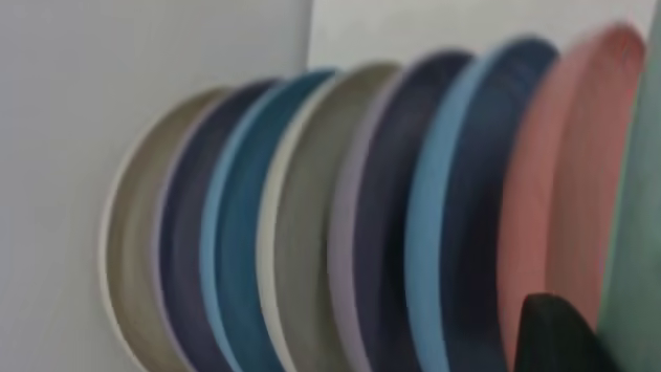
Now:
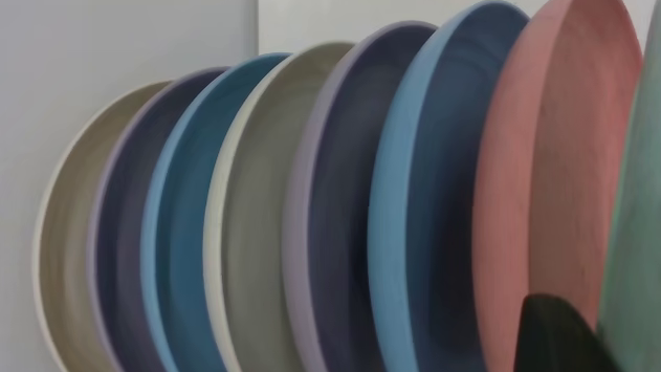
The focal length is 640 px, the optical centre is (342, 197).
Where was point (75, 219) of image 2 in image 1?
[137, 212]
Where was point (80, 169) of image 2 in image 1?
[143, 167]
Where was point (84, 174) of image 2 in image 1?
[146, 172]
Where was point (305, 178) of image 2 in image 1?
[353, 185]
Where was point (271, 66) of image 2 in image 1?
[321, 83]
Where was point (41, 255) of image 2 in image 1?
[106, 243]
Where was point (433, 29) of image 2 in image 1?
[470, 55]
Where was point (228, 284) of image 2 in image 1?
[278, 275]
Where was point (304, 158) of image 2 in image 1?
[352, 167]
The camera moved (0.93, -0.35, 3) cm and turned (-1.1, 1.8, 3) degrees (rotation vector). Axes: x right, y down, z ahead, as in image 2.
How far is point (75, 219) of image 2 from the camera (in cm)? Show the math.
In image 1: (137, 212)
Lens distortion: small
Without the rotation = (137, 212) rotated by (1.1, -1.8, -3) degrees = (115, 211)
Parallax in x = 115 - 75 = 40 px
Pixels from centre = 115 - 342 = -227 px
Depth = (focal length * move right - pixels from centre * move ahead) / parallax = (640 * 0.93 - (-227) * 3) / 40 = (595.2 - (-681)) / 40 = 1276.2 / 40 = 31.9 cm
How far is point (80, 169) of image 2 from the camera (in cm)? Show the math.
In image 1: (143, 167)
Lens distortion: small
Without the rotation = (143, 167) rotated by (1.1, -1.8, -3) degrees = (119, 165)
Parallax in x = 119 - 80 = 39 px
Pixels from centre = 119 - 342 = -223 px
Depth = (focal length * move right - pixels from centre * move ahead) / parallax = (640 * 0.93 - (-223) * 3) / 39 = (595.2 - (-669)) / 39 = 1264.2 / 39 = 32.4 cm
